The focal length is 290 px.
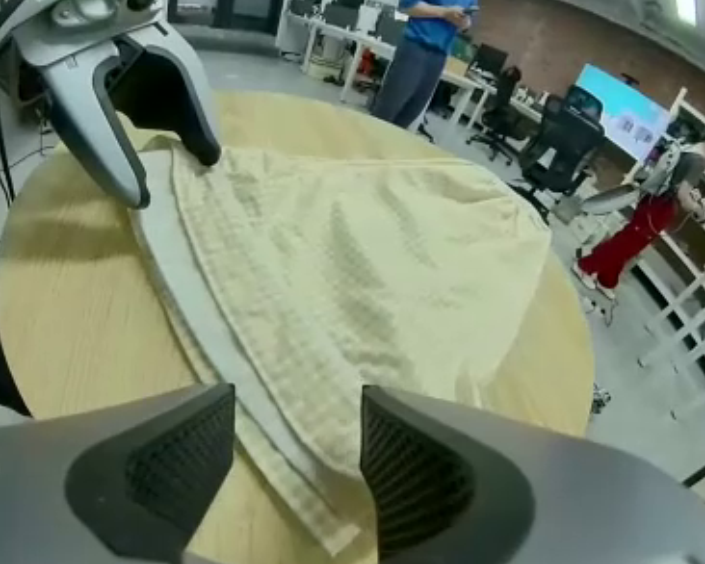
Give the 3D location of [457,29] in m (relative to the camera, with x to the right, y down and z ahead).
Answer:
(0.713, -1.499, 1.388)

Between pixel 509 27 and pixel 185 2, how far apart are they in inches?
203.26

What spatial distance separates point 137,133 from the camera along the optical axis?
23.3cm

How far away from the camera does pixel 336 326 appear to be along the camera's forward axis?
0.587 ft

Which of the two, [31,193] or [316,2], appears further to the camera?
[316,2]

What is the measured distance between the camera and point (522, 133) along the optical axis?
328.2cm

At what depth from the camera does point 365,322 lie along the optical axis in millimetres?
186

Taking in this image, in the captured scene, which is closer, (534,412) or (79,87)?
(79,87)

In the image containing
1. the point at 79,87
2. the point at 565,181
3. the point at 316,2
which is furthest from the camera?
the point at 316,2

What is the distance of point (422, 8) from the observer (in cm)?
124.4

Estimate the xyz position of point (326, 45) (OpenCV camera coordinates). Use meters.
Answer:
(-0.237, -3.116, 3.118)

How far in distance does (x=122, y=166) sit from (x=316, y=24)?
4.120m

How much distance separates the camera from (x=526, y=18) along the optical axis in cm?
331.1

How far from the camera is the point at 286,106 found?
0.391 meters

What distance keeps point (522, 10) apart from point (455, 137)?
115.26 inches

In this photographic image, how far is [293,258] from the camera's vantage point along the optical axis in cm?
19.7

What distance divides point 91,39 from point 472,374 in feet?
1.023

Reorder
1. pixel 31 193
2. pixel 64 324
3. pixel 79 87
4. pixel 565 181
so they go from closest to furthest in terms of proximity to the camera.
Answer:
1. pixel 79 87
2. pixel 64 324
3. pixel 31 193
4. pixel 565 181

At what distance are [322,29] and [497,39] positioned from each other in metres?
3.207

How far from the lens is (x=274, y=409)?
0.135 metres

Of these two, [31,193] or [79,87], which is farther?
[31,193]

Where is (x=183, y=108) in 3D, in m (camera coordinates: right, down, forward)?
(-0.119, -0.125, 0.165)

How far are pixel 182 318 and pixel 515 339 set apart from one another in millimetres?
242
